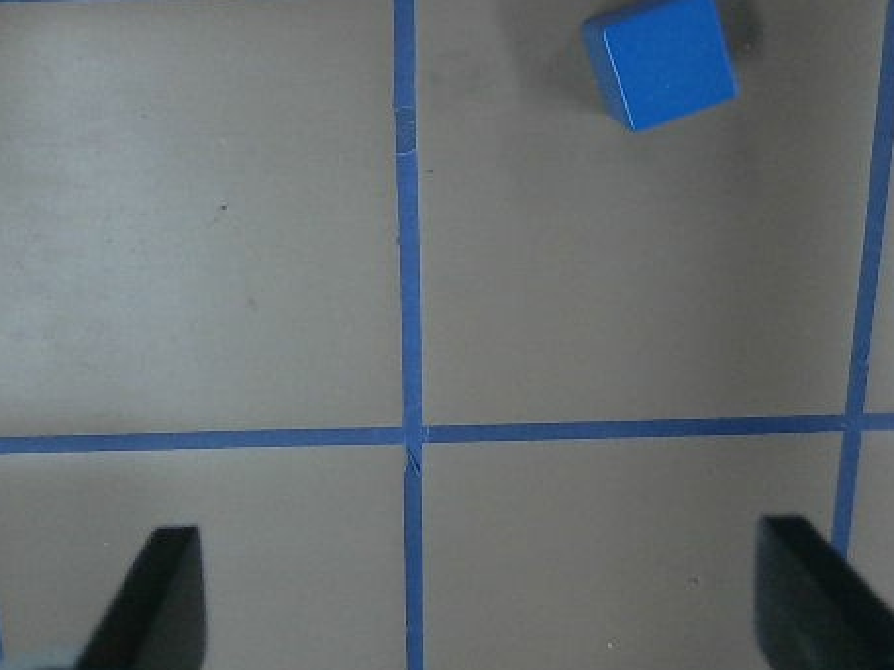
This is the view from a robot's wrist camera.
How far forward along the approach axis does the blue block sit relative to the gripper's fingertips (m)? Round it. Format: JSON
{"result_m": 0.25}
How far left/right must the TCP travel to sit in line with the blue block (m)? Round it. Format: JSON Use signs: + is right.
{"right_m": 0.10}
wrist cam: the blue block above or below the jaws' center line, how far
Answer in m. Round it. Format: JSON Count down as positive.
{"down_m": -0.10}
